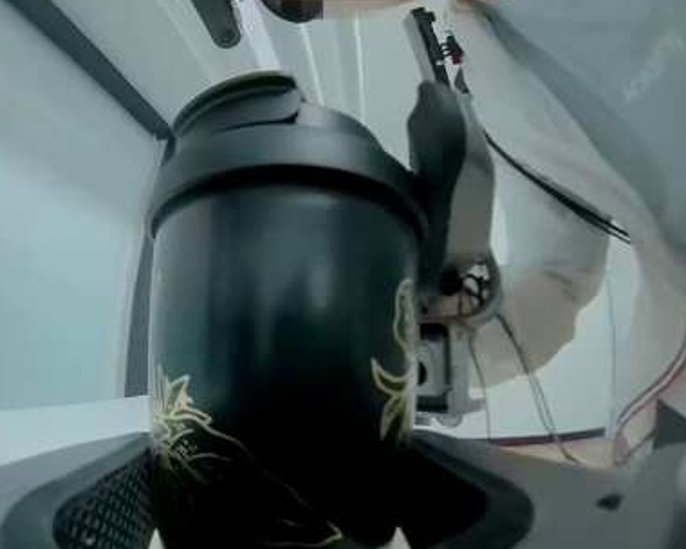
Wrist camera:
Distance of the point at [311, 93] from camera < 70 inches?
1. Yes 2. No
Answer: 1
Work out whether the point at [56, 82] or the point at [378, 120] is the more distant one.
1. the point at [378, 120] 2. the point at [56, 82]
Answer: 1
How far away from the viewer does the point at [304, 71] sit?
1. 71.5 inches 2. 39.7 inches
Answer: 2
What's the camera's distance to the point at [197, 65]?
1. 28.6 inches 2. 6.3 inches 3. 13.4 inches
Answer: 1
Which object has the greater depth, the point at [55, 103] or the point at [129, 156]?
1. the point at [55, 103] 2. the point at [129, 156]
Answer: 2
